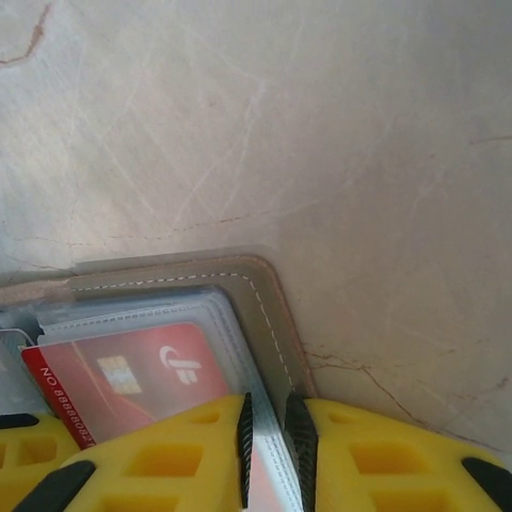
Question: How much should the claw move across and up or down to aim at the red card near x=125, y=368?
A. left by 1.5 inches and up by 0.1 inches
B. right by 1.5 inches and up by 0.1 inches
Answer: A

Question: Along the tool's pointing axis, how far past the tip is the red card near x=125, y=368 in inches?
Answer: 0.5 inches.

